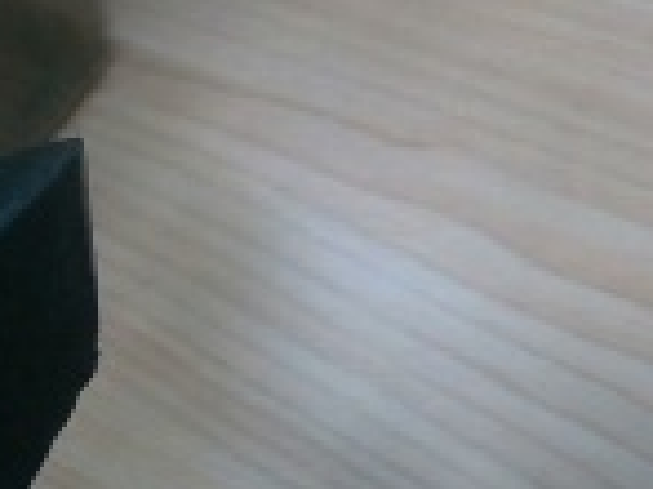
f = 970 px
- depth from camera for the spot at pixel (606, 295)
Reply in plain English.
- The camera sees the spot at pixel (606, 295) at a depth of 20 centimeters.
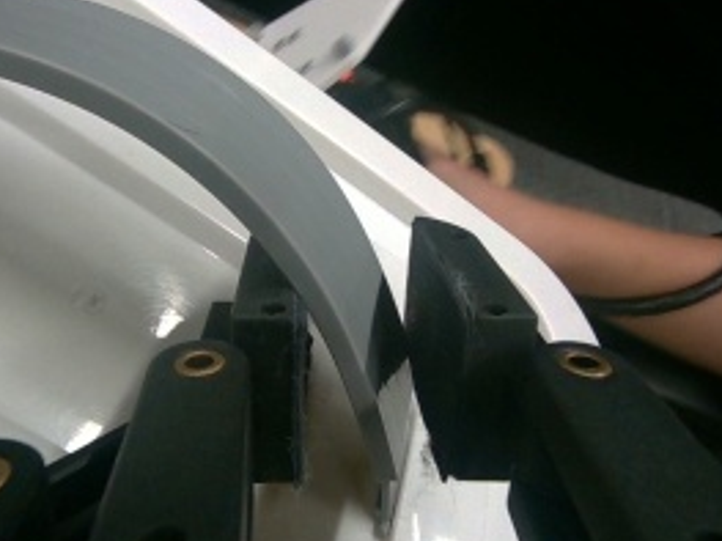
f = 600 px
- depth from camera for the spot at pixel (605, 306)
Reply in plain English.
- The camera sees the spot at pixel (605, 306) at a depth of 36 centimeters.
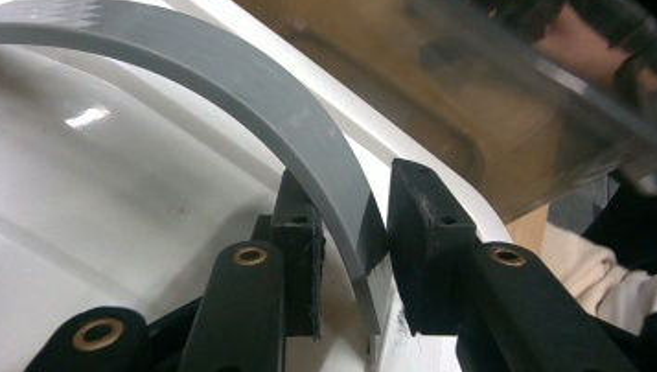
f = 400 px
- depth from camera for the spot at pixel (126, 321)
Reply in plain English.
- The camera sees the spot at pixel (126, 321) at a depth of 6 centimeters.
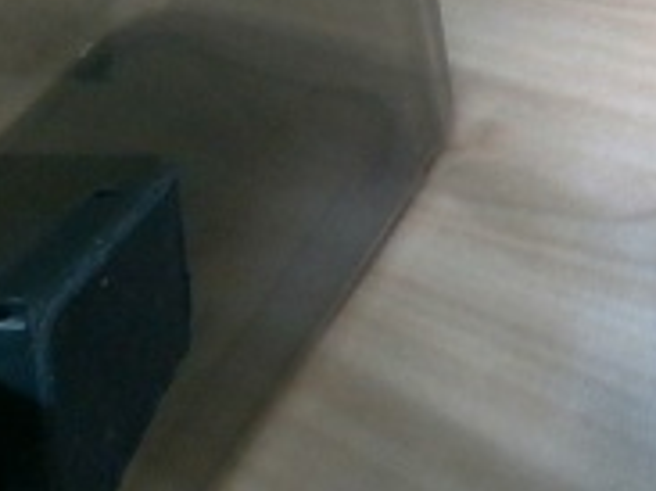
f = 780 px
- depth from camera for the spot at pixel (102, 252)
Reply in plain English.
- The camera sees the spot at pixel (102, 252) at a depth of 8 centimeters.
